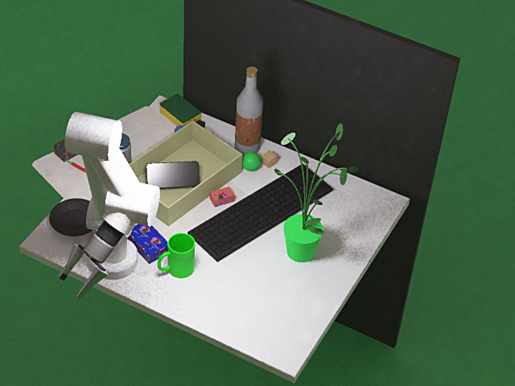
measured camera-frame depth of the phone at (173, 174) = 3.45 m
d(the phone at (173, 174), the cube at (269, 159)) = 0.29 m
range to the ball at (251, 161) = 3.51 m
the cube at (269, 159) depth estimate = 3.55 m
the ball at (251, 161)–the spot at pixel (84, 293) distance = 0.82 m
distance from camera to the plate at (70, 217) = 3.39 m
